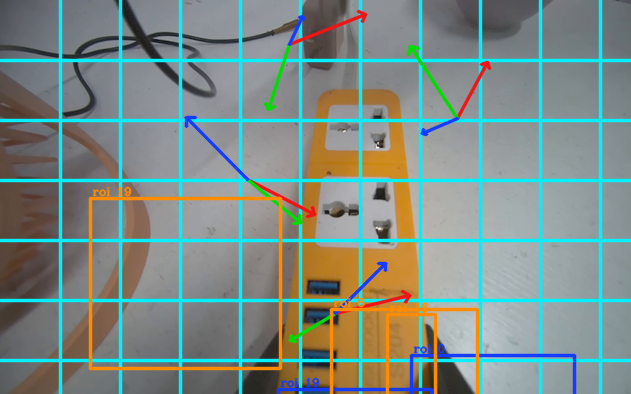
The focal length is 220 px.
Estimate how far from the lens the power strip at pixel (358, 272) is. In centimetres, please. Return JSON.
{"answer_cm": 8.7}
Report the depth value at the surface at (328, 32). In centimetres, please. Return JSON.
{"answer_cm": 18.4}
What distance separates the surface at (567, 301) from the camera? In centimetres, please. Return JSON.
{"answer_cm": 11.4}
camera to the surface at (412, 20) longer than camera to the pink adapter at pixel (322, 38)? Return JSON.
{"answer": true}
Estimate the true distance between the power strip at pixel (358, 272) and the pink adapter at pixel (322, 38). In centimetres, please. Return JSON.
{"answer_cm": 18.7}
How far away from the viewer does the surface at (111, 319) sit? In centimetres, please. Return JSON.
{"answer_cm": 10.7}
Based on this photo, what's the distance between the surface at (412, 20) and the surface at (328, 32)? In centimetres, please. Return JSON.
{"answer_cm": 12.7}
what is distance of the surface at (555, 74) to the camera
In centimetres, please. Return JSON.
{"answer_cm": 20.2}
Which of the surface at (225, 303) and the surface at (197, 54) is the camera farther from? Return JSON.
{"answer": "surface at (197, 54)"}
